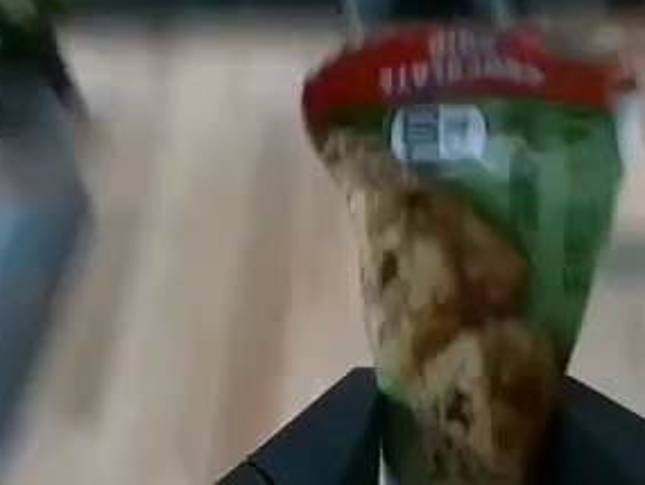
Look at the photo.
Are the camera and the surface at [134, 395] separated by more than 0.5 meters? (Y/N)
N
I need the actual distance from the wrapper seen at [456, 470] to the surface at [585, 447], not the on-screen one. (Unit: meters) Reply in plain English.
The surface at [585, 447] lies at a distance from the wrapper seen at [456, 470] of about 0.02 meters.
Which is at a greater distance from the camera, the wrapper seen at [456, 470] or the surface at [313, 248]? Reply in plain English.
For the wrapper seen at [456, 470] versus the surface at [313, 248], the deeper object is the surface at [313, 248].
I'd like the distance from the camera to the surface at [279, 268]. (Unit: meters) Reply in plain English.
The surface at [279, 268] lies at roughly 0.43 meters from the camera.
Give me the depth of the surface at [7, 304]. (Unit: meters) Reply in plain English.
The surface at [7, 304] has a depth from the camera of 0.37 meters.
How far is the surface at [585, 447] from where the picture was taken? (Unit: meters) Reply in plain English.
The surface at [585, 447] is at a depth of 0.08 meters.
